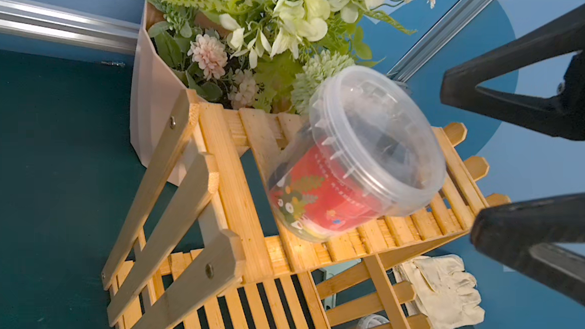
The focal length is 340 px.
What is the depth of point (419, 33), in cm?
71.9
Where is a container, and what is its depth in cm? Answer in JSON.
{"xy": [360, 167], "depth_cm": 12.7}
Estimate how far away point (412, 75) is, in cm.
77.4
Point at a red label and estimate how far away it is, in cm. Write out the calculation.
Location: (320, 202)
Edges: (289, 169), (348, 230)
Apparent size = sqrt((348 - 289)^2 + (230 - 169)^2) = 85 px
Real size ≈ 3.8 cm
Depth = focal length * real size / apparent size = 340 * 3.8 / 85 = 15.2 cm
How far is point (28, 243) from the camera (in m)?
0.35
